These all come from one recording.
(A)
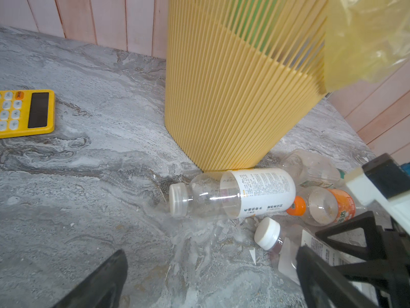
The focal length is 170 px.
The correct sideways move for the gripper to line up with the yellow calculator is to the left.
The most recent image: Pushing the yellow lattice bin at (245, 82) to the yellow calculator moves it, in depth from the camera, farther
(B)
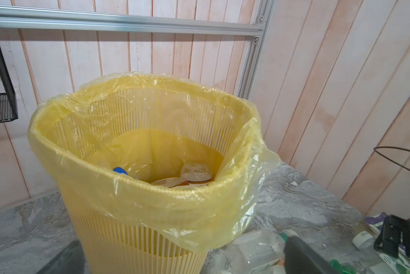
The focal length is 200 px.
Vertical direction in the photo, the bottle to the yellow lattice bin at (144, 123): up.
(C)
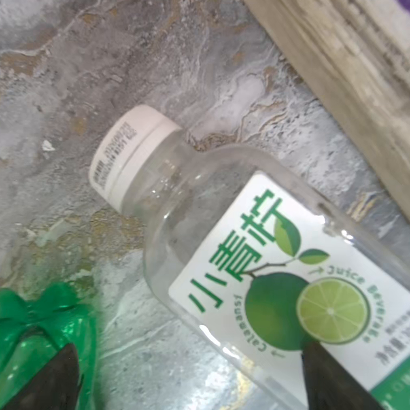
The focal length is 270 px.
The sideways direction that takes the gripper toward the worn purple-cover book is right.
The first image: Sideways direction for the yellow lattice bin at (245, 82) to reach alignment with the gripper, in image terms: left.
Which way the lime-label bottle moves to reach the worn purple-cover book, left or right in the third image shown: right.
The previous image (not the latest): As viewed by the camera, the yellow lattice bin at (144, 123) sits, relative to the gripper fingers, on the left.
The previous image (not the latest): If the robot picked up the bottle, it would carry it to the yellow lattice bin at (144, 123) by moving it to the left in the frame.
